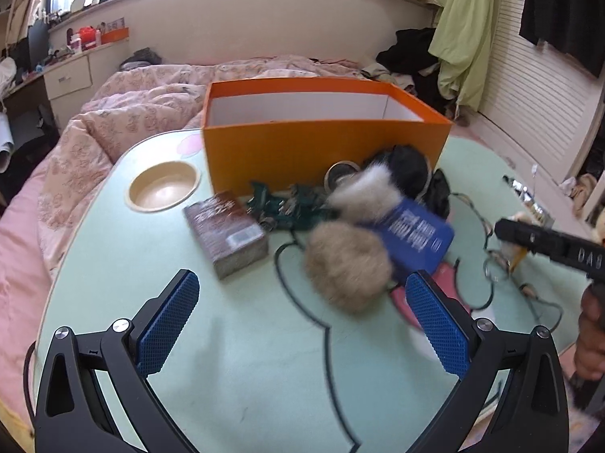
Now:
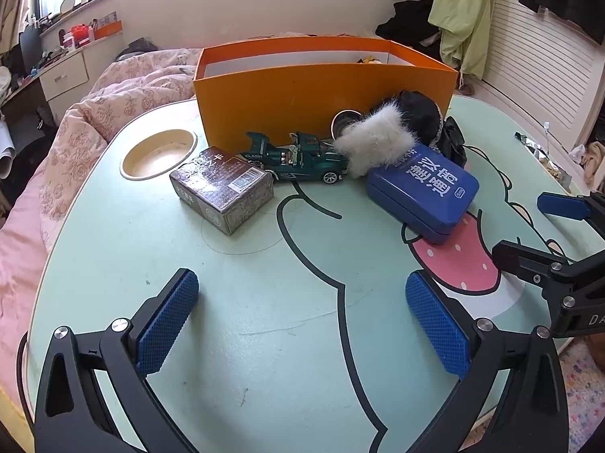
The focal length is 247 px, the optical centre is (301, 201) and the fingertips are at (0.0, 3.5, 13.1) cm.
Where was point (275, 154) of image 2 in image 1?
[274, 202]
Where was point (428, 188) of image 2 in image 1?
[407, 244]
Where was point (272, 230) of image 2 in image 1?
[269, 276]
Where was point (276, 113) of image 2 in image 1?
[277, 163]
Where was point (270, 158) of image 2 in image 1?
[269, 207]
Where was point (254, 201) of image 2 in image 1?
[247, 257]
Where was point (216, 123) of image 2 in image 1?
[221, 170]
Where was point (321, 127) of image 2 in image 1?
[316, 176]
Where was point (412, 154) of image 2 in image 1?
[397, 209]
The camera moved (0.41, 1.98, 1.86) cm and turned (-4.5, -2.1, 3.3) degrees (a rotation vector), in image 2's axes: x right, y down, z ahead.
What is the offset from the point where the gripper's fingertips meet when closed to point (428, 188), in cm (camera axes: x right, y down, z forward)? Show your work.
Same point in image 1: (407, 244)
Lens distortion: too large to triangulate
Estimated depth ≈ 13.2 cm
Right of the camera ≈ 7.5 cm
Down from the camera ≈ -0.8 cm
From the fingertips = (right, down, depth) - fingertips = (7.5, -0.8, 13.2) - (0.0, 3.5, 13.1) = (7.5, -4.3, 0.1) cm
Between the fingers? no
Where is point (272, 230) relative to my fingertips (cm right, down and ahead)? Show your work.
Same point in image 1: (269, 276)
Lens distortion: too large to triangulate
Estimated depth ≈ 13.8 cm
Right of the camera = (x - centre x) · depth / focal length = (272 - 301) · 13.8 / 247 = -1.6 cm
Down from the camera = (y - centre y) · depth / focal length = (230 - 201) · 13.8 / 247 = 1.6 cm
From the fingertips = (right, down, depth) - fingertips = (-1.6, 1.6, 13.8) - (0.0, 3.5, 13.1) = (-1.6, -1.9, 0.7) cm
Between the fingers? maybe
